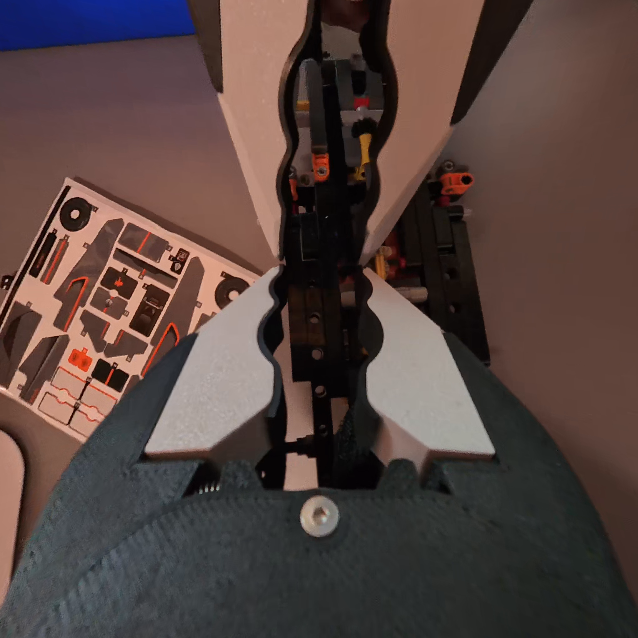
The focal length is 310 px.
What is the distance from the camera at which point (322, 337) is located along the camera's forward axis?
139 millimetres

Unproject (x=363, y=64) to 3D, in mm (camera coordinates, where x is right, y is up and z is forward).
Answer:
(23, 133, 153)

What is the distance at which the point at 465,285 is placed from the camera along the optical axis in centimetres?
14.3

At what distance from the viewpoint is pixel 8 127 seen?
0.713 ft

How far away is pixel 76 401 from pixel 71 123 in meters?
0.193

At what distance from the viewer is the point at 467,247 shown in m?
0.146

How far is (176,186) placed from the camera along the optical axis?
0.208m

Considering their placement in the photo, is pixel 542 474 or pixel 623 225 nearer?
pixel 542 474

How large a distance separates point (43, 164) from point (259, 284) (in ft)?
0.725

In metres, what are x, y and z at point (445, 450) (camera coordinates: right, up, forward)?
(0.026, -0.026, 0.064)

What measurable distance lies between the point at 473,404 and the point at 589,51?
25.6 centimetres

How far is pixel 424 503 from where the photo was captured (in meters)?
0.052

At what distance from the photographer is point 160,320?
8.03 inches

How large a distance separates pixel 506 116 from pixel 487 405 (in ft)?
0.675

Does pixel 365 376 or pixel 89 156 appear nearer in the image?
pixel 365 376

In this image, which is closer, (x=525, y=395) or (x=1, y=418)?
(x=525, y=395)

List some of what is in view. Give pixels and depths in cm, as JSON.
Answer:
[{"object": "long black lego assembly", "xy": [314, 335], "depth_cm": 13.9}, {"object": "sticker sheet", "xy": [105, 311], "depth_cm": 20.7}]

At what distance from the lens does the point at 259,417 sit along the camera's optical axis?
71 mm
